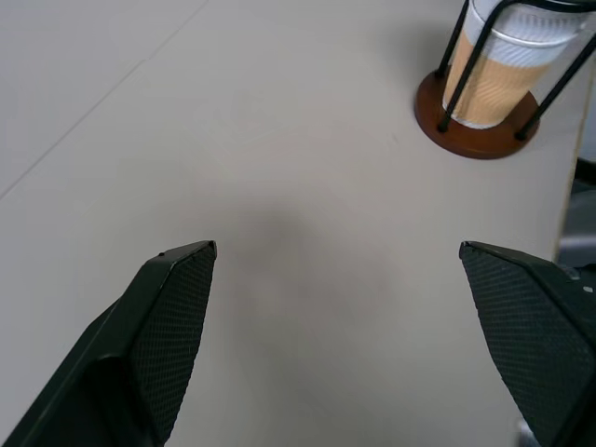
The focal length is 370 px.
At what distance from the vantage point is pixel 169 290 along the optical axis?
2.83 inches

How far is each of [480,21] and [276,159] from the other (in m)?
0.167

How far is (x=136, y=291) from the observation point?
0.069 meters

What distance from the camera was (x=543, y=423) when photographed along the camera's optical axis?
0.068 m

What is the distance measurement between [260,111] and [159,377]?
0.284 meters

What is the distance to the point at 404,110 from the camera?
1.049ft

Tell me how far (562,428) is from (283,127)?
0.281 m

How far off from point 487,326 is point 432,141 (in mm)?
245

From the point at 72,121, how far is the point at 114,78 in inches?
2.30

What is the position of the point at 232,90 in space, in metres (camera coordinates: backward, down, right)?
(-0.333, -0.123, -0.061)

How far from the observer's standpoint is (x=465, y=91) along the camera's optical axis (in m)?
0.273

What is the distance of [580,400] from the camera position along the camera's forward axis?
6.0 centimetres

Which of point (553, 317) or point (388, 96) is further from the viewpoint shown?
point (388, 96)

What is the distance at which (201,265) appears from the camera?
0.093m

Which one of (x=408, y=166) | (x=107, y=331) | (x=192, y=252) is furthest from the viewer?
(x=408, y=166)

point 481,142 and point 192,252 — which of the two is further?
point 481,142

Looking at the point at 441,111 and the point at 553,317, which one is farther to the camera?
the point at 441,111

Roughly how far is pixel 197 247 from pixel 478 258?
72 mm

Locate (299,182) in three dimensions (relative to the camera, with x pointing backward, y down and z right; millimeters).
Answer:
(-284, -34, 0)

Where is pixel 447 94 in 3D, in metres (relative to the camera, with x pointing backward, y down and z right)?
(-0.299, -0.108, 0.121)

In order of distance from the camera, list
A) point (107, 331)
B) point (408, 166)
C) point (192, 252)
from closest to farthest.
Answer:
point (107, 331), point (192, 252), point (408, 166)

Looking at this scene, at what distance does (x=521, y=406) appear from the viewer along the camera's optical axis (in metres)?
0.075

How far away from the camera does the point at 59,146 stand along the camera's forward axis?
311mm
